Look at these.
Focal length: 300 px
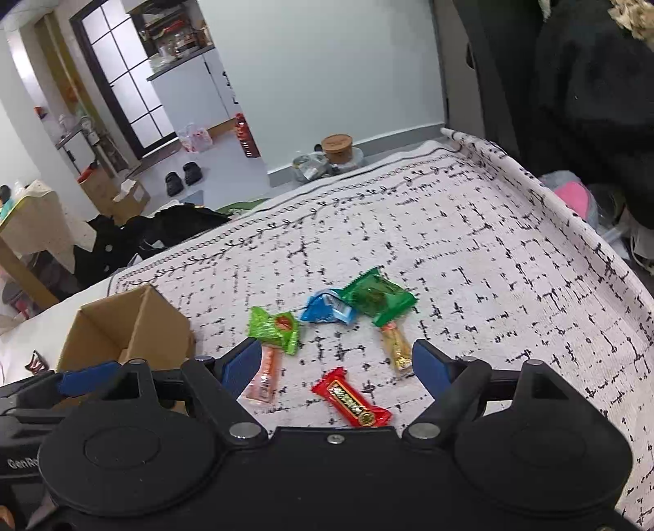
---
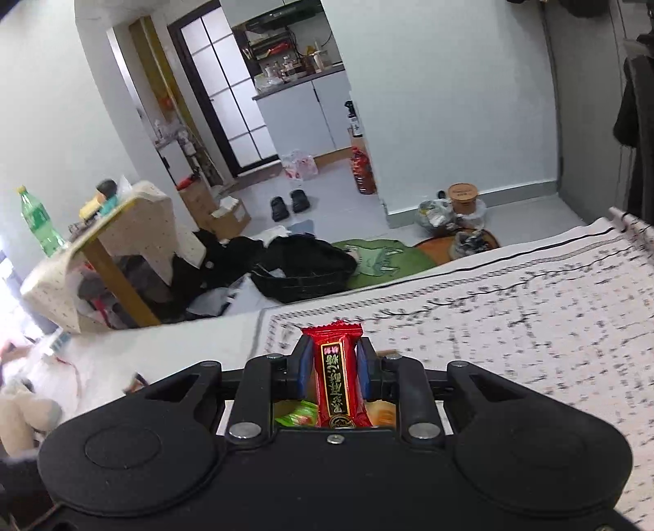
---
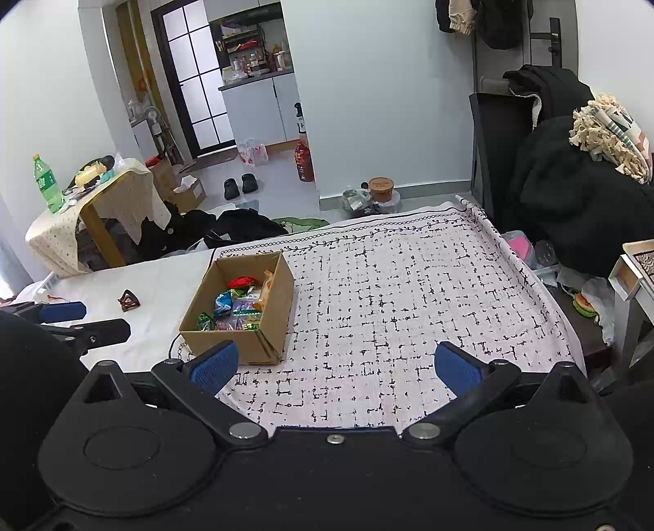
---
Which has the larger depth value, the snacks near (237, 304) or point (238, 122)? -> point (238, 122)
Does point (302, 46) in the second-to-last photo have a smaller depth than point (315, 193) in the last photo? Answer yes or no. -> no
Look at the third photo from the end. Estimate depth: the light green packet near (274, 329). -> 28.8 cm
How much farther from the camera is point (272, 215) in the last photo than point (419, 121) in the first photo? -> 47.1 cm
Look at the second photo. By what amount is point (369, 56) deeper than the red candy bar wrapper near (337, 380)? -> 88.3 cm
